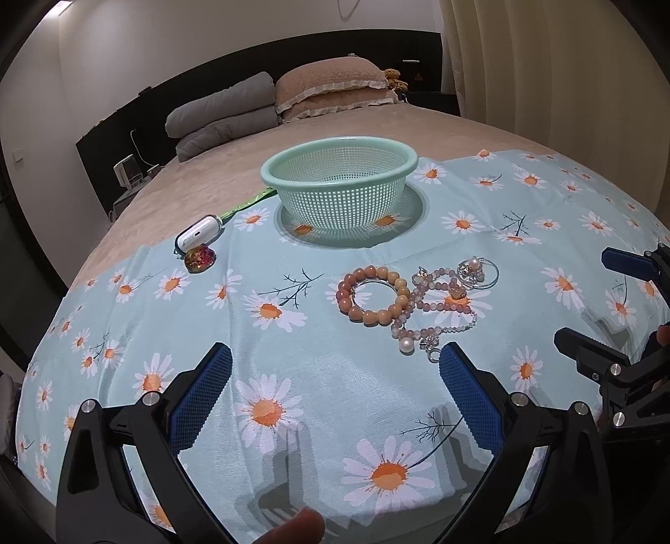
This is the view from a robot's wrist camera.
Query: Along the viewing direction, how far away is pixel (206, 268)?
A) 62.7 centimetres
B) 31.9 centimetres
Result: B)
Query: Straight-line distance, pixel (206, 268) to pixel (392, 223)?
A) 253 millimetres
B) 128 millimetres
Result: A)
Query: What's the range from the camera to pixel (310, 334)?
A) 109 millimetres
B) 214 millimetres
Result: B)
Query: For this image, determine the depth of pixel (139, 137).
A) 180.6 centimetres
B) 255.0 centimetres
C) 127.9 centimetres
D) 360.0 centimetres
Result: C)
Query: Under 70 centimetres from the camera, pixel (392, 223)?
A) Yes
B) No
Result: A)
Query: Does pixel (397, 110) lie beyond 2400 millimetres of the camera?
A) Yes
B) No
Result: B)
